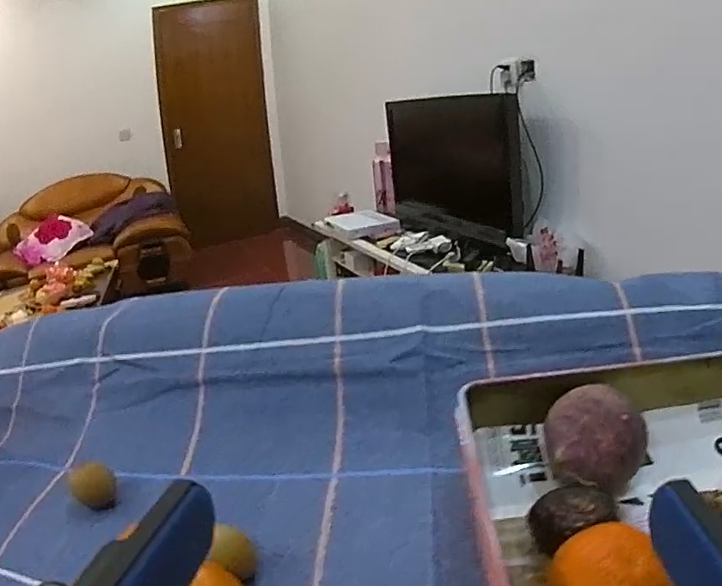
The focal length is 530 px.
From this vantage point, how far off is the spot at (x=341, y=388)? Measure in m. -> 0.31 meters from the camera.
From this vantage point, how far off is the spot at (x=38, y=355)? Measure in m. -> 0.37 meters from the camera.
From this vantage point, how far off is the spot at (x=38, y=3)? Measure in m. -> 3.20 meters from the camera.
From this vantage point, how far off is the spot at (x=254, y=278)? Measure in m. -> 3.40 meters from the camera.
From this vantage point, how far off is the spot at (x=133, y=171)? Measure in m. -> 3.92 meters from the camera.
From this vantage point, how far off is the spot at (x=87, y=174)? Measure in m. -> 3.56 meters from the camera.
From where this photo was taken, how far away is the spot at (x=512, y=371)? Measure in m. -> Maybe 0.29 meters.
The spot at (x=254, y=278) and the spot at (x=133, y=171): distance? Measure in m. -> Estimated: 1.55 meters.
